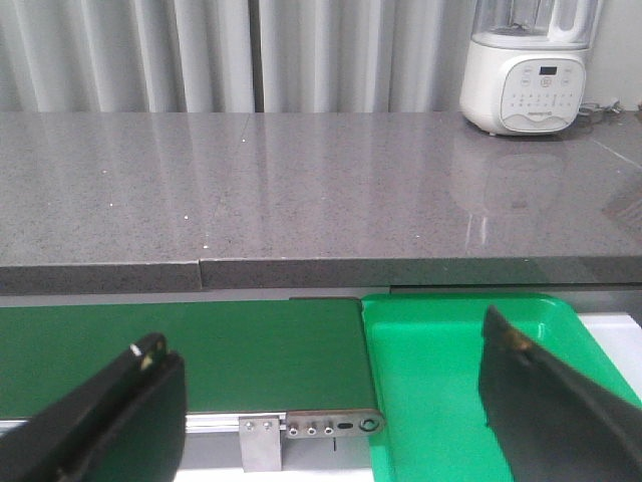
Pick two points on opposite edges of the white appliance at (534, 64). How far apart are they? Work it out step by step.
True span ≈ 20.9 cm
Opposite edges: (469, 53), (584, 74)
Span in the image = √((584 − 469)² + (74 − 53)²) = 117 px
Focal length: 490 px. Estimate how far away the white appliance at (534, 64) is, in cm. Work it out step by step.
Depth = focal length × true span ÷ span in the image = 490 × 20.9 ÷ 117 = 87.5 cm
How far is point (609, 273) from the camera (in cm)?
59.6
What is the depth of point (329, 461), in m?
0.45
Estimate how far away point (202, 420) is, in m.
0.41
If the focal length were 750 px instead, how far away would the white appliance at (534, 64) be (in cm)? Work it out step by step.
Depth = focal length × true span ÷ span in the image = 750 × 20.9 ÷ 117 = 134.0 cm
